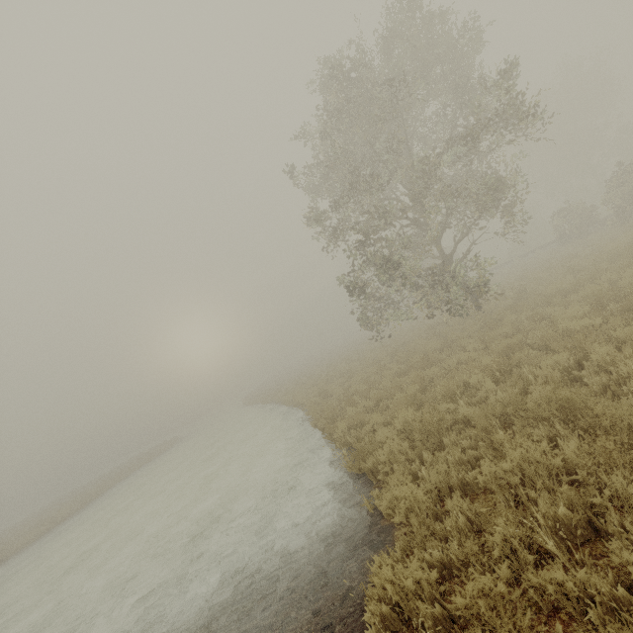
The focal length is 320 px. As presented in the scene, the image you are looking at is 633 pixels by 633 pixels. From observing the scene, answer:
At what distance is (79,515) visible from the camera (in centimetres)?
2225

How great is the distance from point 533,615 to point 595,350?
483 centimetres

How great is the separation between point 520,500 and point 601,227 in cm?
2821

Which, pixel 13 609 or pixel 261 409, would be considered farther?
pixel 261 409

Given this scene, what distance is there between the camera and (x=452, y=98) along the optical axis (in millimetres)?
12781

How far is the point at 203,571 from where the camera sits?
22.0ft

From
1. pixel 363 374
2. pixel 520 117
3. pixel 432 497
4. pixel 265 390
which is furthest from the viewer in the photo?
pixel 265 390

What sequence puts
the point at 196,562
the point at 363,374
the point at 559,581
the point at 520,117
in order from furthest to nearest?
1. the point at 363,374
2. the point at 520,117
3. the point at 196,562
4. the point at 559,581

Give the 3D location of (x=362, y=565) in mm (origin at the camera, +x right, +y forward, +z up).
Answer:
(647, 4449, -3497)

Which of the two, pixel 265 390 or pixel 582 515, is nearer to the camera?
pixel 582 515

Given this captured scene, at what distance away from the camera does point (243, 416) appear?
30.5m

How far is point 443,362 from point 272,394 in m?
21.2

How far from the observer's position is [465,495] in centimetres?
469

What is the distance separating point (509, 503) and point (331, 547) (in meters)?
2.86

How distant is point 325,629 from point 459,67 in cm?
2013

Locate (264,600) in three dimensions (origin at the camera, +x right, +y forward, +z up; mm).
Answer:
(-789, 4809, -4320)

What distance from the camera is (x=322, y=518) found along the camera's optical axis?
620cm

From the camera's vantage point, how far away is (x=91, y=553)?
12.5 m

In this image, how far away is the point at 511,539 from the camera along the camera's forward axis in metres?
3.12

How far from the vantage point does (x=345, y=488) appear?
6855 mm

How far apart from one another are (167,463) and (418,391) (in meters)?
24.9

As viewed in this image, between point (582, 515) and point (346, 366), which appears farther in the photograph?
point (346, 366)
